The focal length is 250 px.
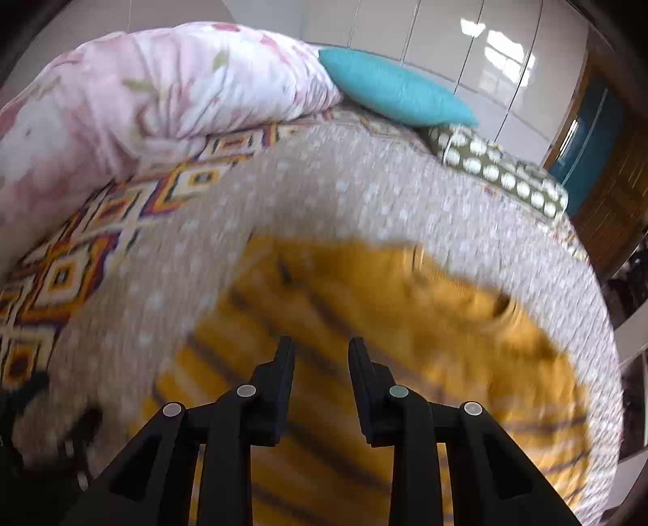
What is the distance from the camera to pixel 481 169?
457 millimetres

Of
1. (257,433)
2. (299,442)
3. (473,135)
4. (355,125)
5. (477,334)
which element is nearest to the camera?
(257,433)

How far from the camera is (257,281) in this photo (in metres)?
0.185

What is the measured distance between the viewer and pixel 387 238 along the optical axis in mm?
267

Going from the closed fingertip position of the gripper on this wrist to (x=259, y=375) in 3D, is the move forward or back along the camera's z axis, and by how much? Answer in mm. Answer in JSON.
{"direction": "back", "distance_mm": 44}

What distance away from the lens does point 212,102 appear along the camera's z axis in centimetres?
28.2

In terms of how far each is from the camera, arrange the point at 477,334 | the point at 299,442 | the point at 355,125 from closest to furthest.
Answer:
the point at 299,442 → the point at 477,334 → the point at 355,125

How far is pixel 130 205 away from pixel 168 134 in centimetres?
11.9

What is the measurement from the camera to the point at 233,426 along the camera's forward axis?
0.058 m

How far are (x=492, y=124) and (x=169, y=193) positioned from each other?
211.5 centimetres

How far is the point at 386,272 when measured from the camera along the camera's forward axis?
0.216 m

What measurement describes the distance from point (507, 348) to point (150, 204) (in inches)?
17.38

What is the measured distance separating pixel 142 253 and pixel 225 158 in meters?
0.244

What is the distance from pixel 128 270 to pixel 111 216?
0.134 m

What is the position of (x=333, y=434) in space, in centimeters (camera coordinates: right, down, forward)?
(0.8, 9.4, 12.8)

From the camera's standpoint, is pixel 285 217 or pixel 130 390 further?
pixel 285 217

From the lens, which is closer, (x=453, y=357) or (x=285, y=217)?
(x=453, y=357)

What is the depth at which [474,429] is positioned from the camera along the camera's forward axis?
0.171ft

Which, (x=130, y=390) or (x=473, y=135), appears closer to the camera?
(x=130, y=390)

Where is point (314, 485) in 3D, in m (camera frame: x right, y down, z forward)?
(-0.003, 0.120, 0.107)

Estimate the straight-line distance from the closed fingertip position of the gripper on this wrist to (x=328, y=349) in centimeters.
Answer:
3.2

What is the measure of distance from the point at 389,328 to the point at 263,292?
0.325ft

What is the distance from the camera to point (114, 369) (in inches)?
5.14

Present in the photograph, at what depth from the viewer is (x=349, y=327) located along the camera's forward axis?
17.0 centimetres

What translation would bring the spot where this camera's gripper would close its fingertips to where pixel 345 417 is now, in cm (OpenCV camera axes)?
(1.4, 5.0, 0.6)

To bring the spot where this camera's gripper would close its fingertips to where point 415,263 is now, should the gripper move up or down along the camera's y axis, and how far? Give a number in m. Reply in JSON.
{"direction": "up", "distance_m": 0.051}

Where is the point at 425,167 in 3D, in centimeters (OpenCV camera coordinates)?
(21.2, -22.4, 43.7)
